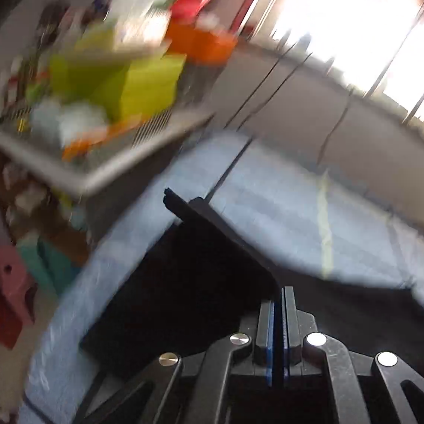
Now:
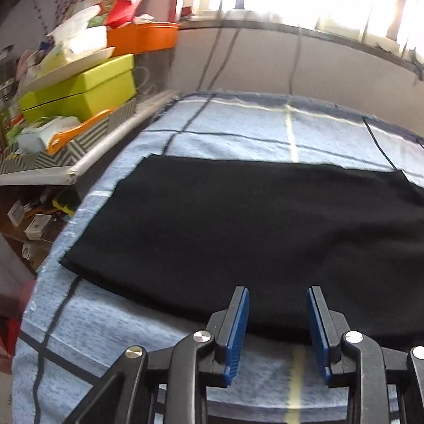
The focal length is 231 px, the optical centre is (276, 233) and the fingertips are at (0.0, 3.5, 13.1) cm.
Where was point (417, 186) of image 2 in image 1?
[419, 305]
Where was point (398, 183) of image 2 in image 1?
[405, 303]
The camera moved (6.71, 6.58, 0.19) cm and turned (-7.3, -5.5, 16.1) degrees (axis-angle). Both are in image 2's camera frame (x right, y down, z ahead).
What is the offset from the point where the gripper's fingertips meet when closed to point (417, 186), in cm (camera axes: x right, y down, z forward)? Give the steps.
Same point in image 1: (419, 305)
Lens distortion: too large to triangulate
Depth by eye ≈ 26.9 cm
Right of the camera ≈ 19.4 cm
Down from the camera ≈ -6.5 cm
Offset = (right, down, depth) - fingertips = (19.4, -6.5, 26.9) - (0.0, 3.5, 13.1) = (19.4, -10.0, 13.8) cm
Between the fingers? no
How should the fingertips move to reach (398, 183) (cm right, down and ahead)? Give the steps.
Same point in image 1: (405, 303)
Lens distortion: too large to triangulate
Depth by eye ≈ 26.4 cm
Right of the camera ≈ 15.9 cm
Down from the camera ≈ -6.4 cm
Offset = (right, down, depth) - fingertips = (15.9, -6.4, 26.4) - (0.0, 3.5, 13.1) = (15.9, -9.9, 13.3) cm
Between the fingers? no
